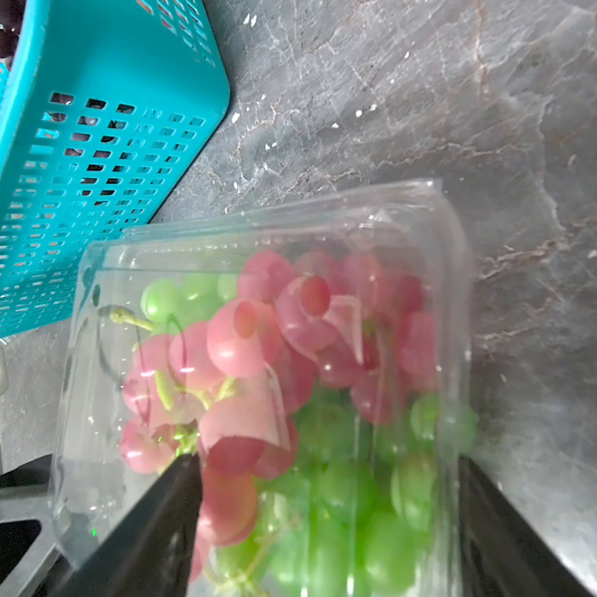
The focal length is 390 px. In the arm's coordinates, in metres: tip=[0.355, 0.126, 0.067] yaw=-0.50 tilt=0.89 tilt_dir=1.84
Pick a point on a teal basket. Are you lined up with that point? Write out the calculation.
Teal basket: pixel (72, 139)
Going straight down, the gripper lands at: (331, 473)
Offset right in the picture ≈ -0.140 m
Offset up in the picture ≈ 0.110 m
Picture right, in the arm's axes = (cos(yaw), sin(yaw)) = (cos(-0.50), sin(-0.50)) = (0.878, -0.479)
Picture up, in the arm's axes = (-sin(yaw), cos(yaw)) = (0.479, 0.878)
Move = offset right × picture right + offset up × picture up = -0.140 × (0.878, -0.479) + 0.110 × (0.479, 0.878) = (-0.070, 0.164) m
Target = tip + move = (0.355, 0.126) + (-0.070, 0.164) = (0.285, 0.290) m
Length of the move = √((-0.070)² + 0.164²) = 0.178 m
Lined up (within 0.02 m)? 0.178 ≥ 0.02, so no
